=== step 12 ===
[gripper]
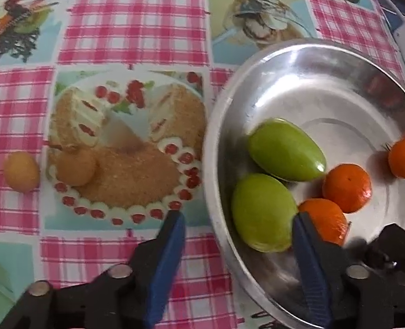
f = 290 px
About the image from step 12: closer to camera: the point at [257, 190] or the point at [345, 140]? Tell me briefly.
The point at [257, 190].
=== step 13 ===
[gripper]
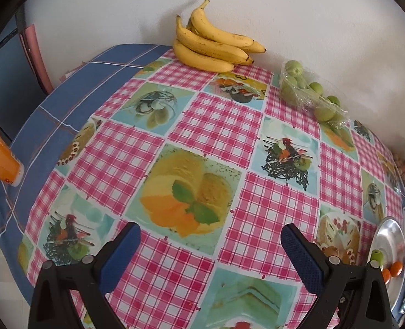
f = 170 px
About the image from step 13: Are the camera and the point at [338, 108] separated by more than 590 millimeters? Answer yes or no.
No.
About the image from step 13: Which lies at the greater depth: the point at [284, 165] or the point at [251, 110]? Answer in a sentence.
The point at [251, 110] is the farther one.
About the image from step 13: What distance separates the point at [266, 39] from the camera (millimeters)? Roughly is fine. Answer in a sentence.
The camera is 311 millimeters from the point at [266, 39].
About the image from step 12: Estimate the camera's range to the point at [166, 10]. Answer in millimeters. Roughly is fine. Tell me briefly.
222 millimeters, roughly.
